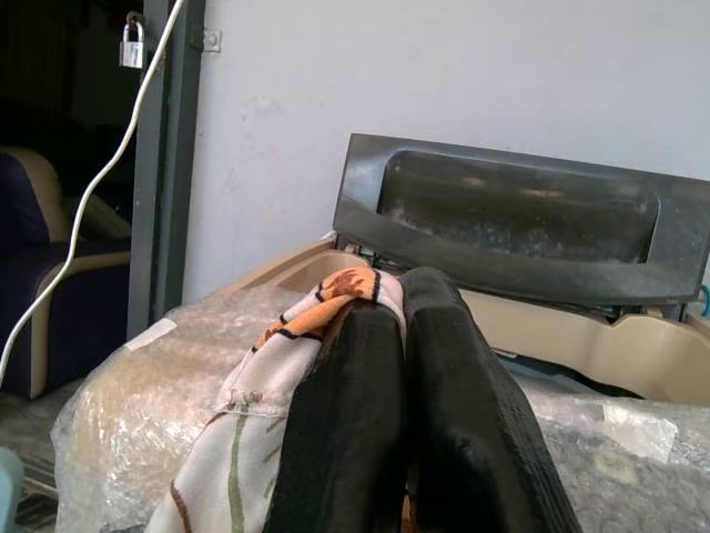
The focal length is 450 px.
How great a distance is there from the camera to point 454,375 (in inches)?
2.43

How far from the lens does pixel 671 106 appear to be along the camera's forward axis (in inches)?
23.94

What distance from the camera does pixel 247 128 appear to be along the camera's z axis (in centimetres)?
78.7

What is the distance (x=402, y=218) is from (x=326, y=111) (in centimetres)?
26.4

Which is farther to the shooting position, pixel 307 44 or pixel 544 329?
pixel 307 44

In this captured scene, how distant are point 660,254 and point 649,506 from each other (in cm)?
38.3

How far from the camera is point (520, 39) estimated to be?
649 millimetres

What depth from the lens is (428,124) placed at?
27.79 inches

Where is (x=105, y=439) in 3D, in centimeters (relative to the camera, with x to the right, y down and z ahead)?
(-14.7, 10.5, 26.4)

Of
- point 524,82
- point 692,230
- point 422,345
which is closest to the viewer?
point 422,345

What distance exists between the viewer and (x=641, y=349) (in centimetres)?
51.7

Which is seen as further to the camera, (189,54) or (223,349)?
(189,54)

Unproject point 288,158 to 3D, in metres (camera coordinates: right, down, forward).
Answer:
(-0.116, -0.176, 0.782)

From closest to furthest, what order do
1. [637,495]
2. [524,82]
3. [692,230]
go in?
[637,495], [692,230], [524,82]

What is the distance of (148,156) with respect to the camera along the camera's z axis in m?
0.78

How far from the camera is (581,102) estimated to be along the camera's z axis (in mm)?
641

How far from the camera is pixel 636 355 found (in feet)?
1.71

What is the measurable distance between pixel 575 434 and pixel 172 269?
2.504ft

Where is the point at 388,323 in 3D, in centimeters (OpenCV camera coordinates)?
(0.5, 1.0, 7.0)

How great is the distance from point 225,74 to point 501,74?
45.5 centimetres

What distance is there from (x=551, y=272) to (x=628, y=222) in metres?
0.10

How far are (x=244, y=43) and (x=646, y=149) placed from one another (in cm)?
63.9

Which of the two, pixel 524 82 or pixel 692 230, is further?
pixel 524 82
